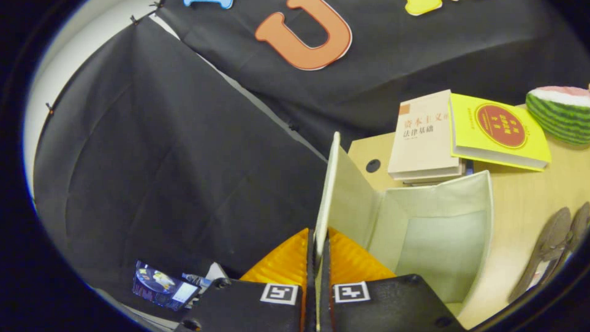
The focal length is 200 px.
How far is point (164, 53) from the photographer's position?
2.101 ft

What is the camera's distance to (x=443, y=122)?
36.3 cm

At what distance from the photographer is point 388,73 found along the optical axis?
51.6cm

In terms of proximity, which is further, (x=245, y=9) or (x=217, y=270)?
(x=217, y=270)

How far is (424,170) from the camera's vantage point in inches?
13.92

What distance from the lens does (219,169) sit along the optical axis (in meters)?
0.847

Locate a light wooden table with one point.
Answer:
(524,200)

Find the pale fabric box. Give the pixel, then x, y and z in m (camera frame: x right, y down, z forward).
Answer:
(438,231), at (0.309, 0.180, 0.329)

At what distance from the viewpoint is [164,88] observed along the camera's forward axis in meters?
0.690

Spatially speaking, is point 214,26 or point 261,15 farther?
point 214,26

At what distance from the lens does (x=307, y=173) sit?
39.87 inches

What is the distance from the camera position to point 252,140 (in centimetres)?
89.1

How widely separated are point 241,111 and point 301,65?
365 mm

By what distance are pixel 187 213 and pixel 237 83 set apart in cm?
75.2

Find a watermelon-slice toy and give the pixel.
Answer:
(567, 111)

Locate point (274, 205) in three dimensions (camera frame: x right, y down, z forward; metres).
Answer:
(-0.105, 0.224, 0.961)

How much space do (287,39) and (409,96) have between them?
1.623 feet

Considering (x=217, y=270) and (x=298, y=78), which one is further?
(x=217, y=270)

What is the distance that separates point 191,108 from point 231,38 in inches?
15.51

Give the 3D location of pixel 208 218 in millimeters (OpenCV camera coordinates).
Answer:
(-414, 290, 848)
